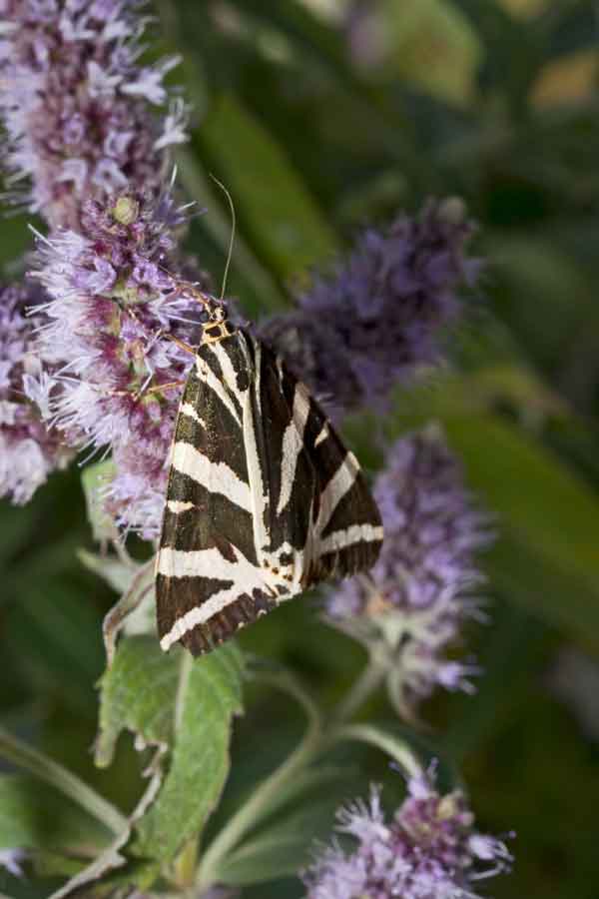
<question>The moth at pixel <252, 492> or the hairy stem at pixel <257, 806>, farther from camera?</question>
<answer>The hairy stem</answer>
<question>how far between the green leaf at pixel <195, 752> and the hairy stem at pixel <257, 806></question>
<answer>0.8 inches</answer>
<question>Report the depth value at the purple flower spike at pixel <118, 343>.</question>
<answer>5.6 inches</answer>
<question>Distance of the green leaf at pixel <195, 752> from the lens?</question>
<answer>6.1 inches</answer>
